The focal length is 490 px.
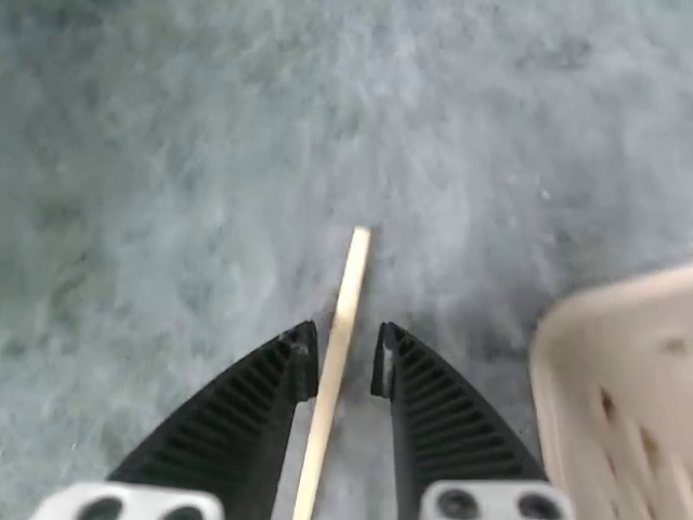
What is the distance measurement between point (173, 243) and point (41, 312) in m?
0.04

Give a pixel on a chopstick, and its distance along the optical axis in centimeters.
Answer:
(352, 261), 15.2 centimeters

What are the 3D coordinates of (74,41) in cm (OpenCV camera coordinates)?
(-7.1, -5.7, 13.1)

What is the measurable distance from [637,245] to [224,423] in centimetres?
14.5

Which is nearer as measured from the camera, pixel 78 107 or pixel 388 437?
pixel 78 107

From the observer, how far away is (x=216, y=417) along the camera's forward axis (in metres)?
0.09

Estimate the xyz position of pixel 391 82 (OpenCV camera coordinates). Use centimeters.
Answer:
(1.5, -5.0, 14.4)

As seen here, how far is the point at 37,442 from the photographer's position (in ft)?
0.52

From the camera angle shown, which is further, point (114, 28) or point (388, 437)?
point (388, 437)

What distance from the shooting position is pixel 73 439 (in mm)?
158

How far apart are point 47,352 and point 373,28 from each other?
0.14m

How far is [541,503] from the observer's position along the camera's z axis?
0.07m

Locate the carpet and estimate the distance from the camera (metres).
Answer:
(162, 163), 0.141 metres

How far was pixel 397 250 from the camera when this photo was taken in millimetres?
156

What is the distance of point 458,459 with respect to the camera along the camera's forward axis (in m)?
0.09

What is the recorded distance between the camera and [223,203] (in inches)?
5.76

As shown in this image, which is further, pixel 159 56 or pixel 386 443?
pixel 386 443

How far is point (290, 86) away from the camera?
0.460 ft
